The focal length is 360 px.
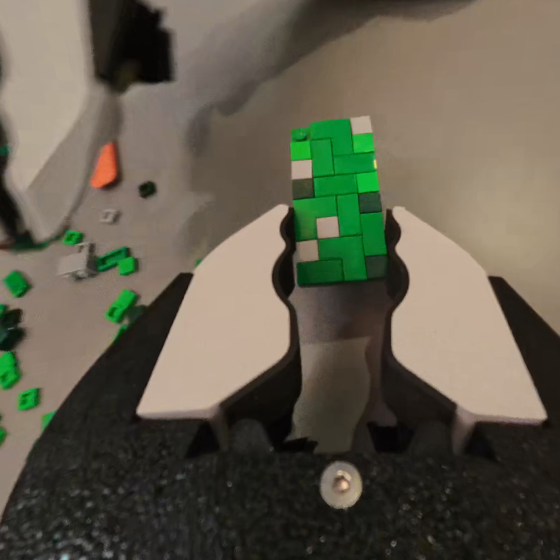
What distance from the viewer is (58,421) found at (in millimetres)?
71

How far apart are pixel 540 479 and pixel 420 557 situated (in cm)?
2.3

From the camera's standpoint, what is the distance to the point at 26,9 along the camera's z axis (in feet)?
0.344

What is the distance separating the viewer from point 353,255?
0.398ft

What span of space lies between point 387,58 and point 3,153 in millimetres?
185

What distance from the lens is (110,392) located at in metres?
0.074

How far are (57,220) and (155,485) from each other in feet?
0.340

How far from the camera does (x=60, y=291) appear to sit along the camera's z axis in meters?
0.212

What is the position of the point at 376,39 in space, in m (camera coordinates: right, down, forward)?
(0.061, -0.149, 0.195)

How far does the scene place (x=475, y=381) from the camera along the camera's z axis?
6.5 cm

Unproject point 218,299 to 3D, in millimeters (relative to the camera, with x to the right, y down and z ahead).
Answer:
(-13, 4, 90)

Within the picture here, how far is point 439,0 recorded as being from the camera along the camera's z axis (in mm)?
188

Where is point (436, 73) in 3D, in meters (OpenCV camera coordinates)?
(0.088, -0.115, 0.173)

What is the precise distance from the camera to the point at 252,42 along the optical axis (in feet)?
0.756

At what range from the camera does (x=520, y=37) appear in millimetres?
162
